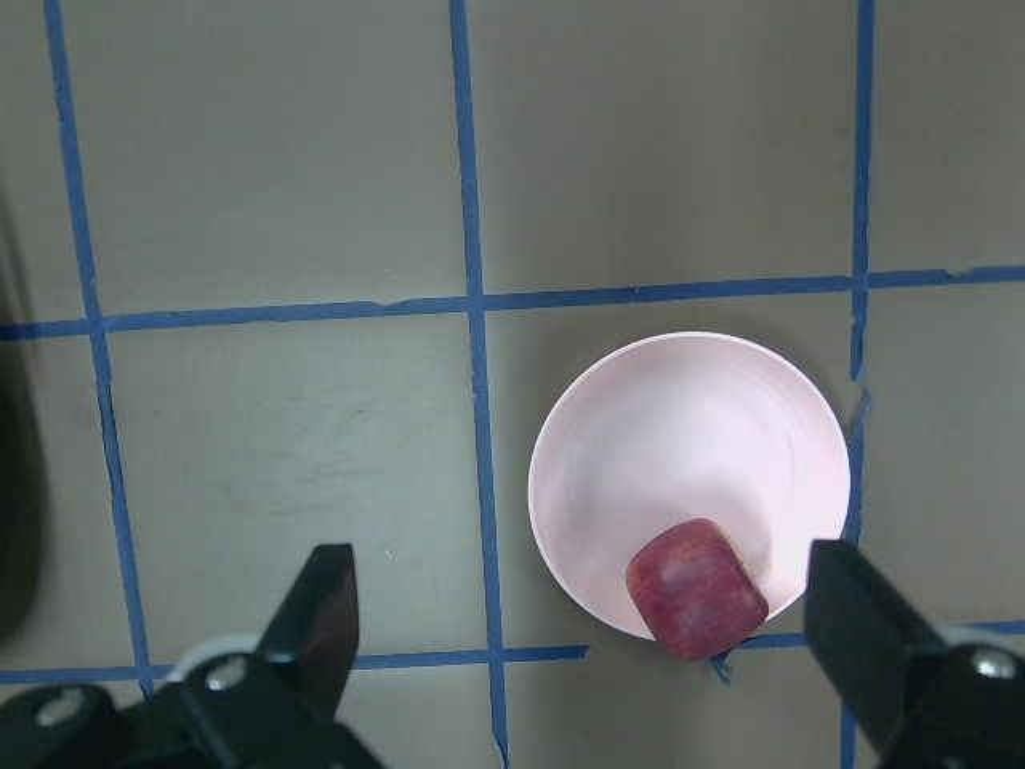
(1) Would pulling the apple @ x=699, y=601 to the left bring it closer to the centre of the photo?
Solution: Yes.
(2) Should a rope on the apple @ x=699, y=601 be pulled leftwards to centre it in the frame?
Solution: Yes.
